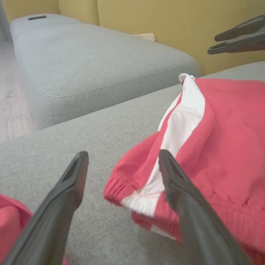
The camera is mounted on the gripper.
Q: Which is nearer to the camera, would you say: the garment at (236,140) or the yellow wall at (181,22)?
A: The garment
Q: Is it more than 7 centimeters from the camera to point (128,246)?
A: Yes
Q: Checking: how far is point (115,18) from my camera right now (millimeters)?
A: 1125 millimeters
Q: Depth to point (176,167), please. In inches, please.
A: 3.5 inches
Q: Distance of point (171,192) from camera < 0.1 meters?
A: Yes
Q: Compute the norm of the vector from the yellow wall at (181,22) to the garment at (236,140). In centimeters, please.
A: 70.5 centimeters
